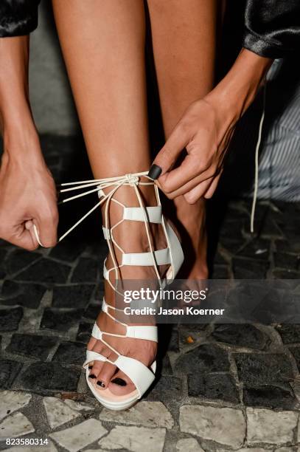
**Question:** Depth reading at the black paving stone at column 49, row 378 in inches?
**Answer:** 38.4

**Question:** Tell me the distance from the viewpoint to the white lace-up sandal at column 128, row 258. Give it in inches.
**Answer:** 36.7

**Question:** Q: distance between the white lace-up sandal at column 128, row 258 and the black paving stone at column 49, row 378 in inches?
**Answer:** 6.5

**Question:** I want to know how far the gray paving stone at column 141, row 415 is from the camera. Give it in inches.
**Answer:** 36.6

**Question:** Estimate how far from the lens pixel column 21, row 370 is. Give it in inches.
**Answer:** 38.8

